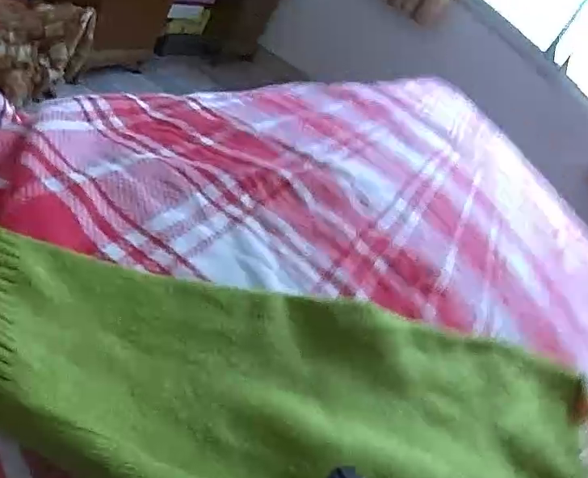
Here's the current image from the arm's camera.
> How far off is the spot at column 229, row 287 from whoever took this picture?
16.5 cm
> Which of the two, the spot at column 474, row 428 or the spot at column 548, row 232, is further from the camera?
The spot at column 548, row 232
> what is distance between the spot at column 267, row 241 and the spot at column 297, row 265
1.6 cm
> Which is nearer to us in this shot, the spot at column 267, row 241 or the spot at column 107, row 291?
The spot at column 107, row 291
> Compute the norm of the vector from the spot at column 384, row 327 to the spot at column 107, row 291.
11.0 cm
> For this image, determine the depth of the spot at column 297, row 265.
20.6 cm
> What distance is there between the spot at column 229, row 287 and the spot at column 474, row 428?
13.1 cm
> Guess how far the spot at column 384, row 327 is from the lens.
19.4 cm
